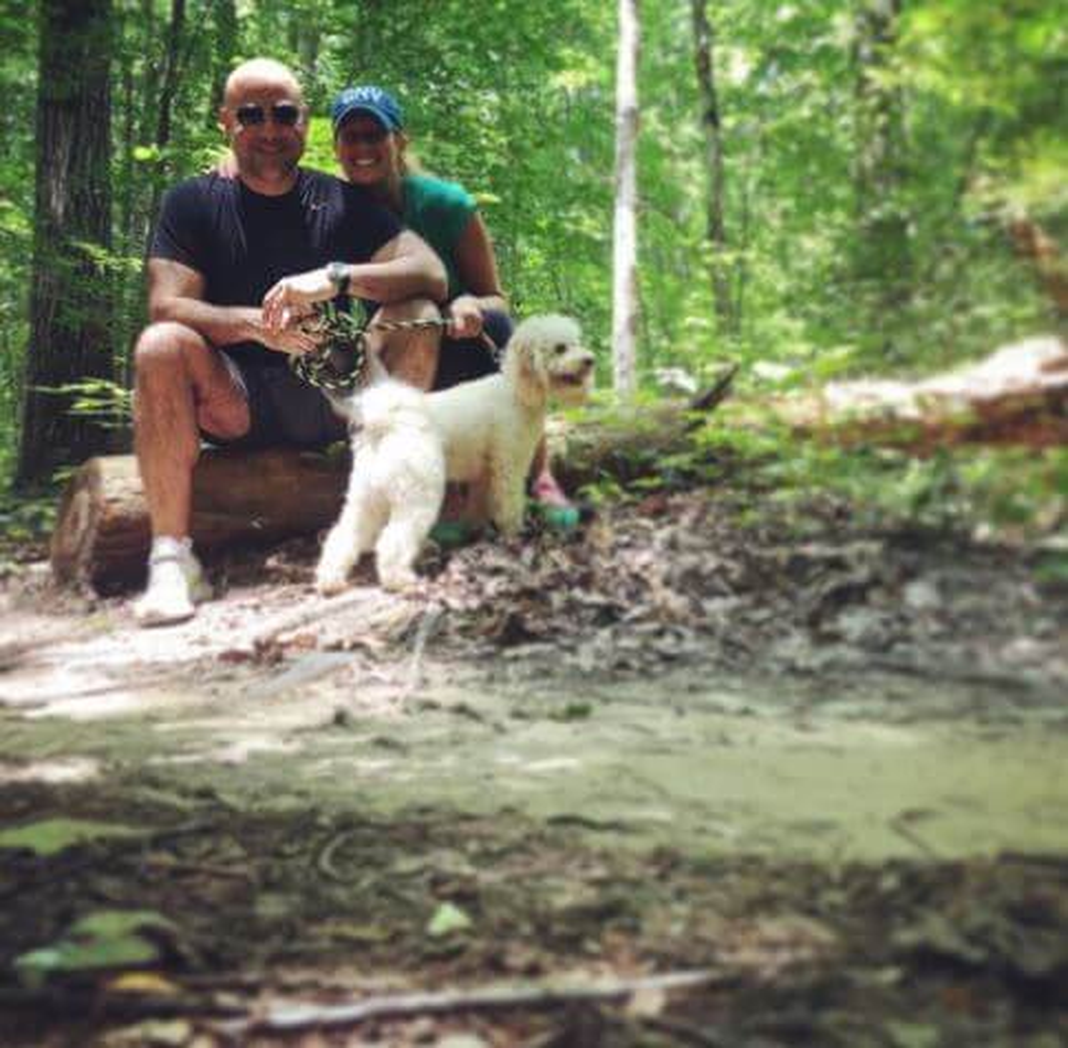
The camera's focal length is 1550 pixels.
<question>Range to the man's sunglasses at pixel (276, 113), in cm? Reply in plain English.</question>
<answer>The camera sees the man's sunglasses at pixel (276, 113) at a depth of 346.8 cm.</answer>
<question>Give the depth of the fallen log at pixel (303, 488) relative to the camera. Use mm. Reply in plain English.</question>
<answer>Looking through the camera, the fallen log at pixel (303, 488) is about 3920 mm away.</answer>
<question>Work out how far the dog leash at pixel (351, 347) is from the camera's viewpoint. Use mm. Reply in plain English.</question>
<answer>In camera coordinates, the dog leash at pixel (351, 347) has a depth of 3672 mm.</answer>
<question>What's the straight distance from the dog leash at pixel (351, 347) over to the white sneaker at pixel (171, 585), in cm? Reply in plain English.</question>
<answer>The real-world distance between the dog leash at pixel (351, 347) and the white sneaker at pixel (171, 585) is approximately 69.9 cm.</answer>
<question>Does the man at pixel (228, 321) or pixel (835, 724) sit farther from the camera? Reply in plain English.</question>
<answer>From the camera's viewpoint, the farther of the man at pixel (228, 321) and pixel (835, 724) is the man at pixel (228, 321).</answer>
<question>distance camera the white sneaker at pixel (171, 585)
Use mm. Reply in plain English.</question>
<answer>From the lens, the white sneaker at pixel (171, 585) is about 3555 mm away.</answer>
